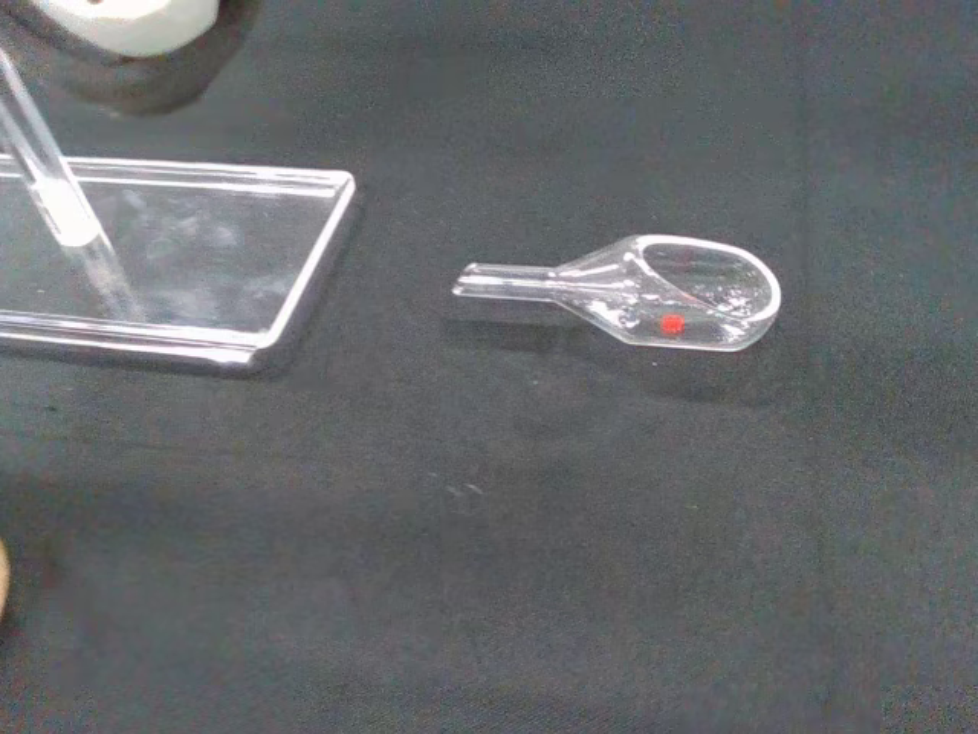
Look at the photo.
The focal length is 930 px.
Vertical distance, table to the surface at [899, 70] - 0.0 centimetres
